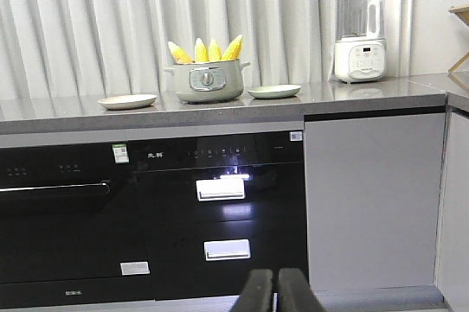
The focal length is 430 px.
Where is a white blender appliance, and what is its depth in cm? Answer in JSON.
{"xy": [360, 47], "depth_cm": 172.4}
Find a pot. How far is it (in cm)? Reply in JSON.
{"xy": [206, 81], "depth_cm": 143.5}
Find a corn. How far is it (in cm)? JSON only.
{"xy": [231, 54], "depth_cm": 150.5}
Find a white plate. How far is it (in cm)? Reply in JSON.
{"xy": [139, 99], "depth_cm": 151.3}
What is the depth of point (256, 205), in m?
1.513
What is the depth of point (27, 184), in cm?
146.8
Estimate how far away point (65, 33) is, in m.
1.929
